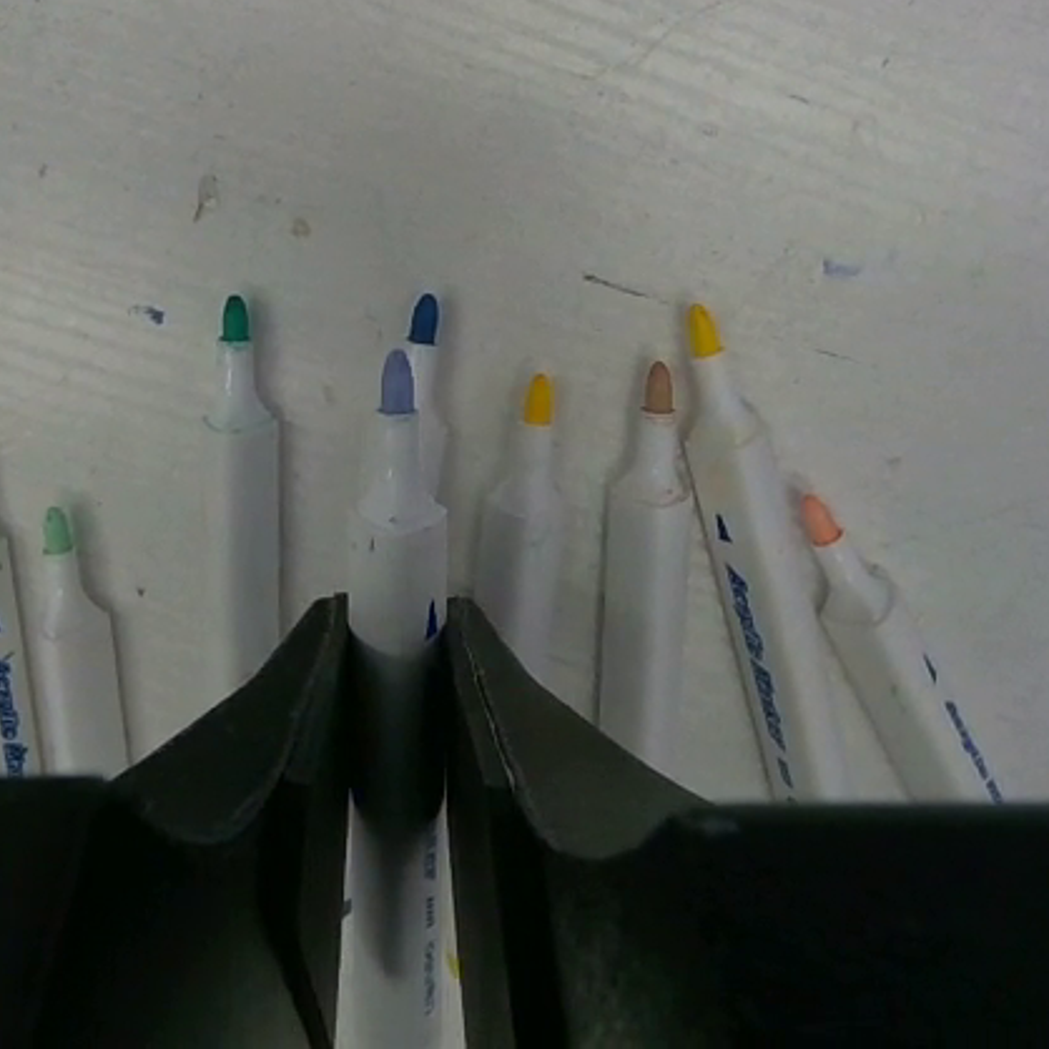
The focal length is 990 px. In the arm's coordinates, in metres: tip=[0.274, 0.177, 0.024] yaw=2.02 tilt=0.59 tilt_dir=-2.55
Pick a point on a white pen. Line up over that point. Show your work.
White pen: pixel (932, 749)
Going straight down, the gripper lands at: (394, 581)
Gap right in the image: about 0.089 m
Gap up in the image: about -0.033 m
Image right, in the arm's axes = (cos(yaw), sin(yaw)) = (cos(2.02), sin(2.02)) = (-0.434, 0.901)
Image up, in the arm's axes = (-sin(yaw), cos(yaw)) = (-0.901, -0.434)
Move = gap right * image right + gap up * image up = 0.089 * (-0.434, 0.901) + (-0.033) * (-0.901, -0.434) = (-0.009, 0.095) m
Goal = tip + move = (0.274, 0.177) + (-0.009, 0.095) = (0.265, 0.272) m
Length of the move = sqrt((-0.009)^2 + 0.095^2) = 0.095 m
Lined up already (within 0.02 m)? 0.095 >= 0.02, so no
